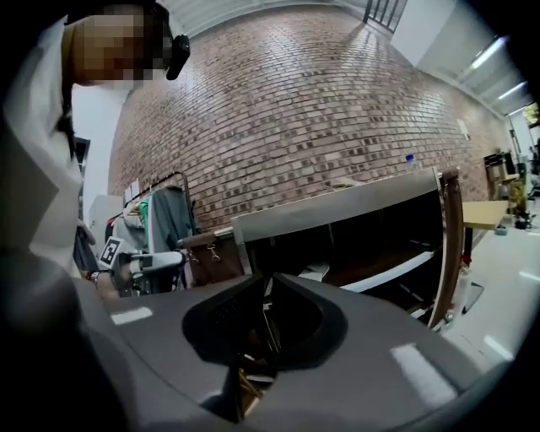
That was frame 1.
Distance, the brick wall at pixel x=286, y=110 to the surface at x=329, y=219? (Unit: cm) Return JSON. {"result_cm": 91.9}
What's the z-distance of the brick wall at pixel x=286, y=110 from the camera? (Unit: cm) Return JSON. {"result_cm": 79.0}
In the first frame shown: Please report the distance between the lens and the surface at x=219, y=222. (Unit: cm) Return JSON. {"result_cm": 91.6}
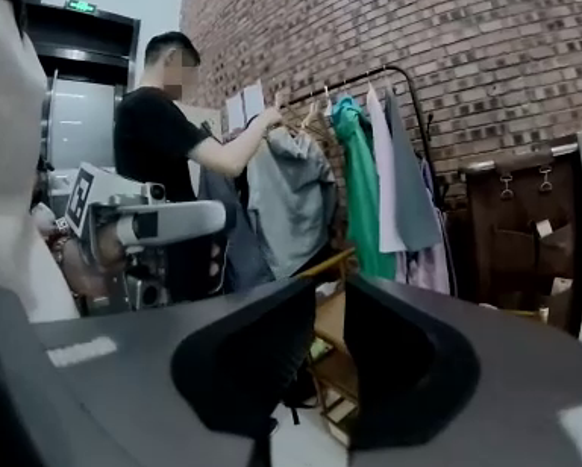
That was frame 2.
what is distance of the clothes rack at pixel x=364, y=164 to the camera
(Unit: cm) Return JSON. {"result_cm": 71.3}
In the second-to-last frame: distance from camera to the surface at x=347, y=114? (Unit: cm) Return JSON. {"result_cm": 70.7}
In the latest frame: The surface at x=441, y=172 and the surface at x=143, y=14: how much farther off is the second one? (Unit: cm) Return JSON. {"result_cm": 79.6}
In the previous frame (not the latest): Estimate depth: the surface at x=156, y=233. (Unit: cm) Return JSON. {"result_cm": 50.1}
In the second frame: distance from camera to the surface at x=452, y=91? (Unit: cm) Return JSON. {"result_cm": 71.5}
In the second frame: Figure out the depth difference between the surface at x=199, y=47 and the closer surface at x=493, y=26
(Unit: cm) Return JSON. {"result_cm": 132.1}
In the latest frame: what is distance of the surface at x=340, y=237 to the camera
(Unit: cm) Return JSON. {"result_cm": 135.8}
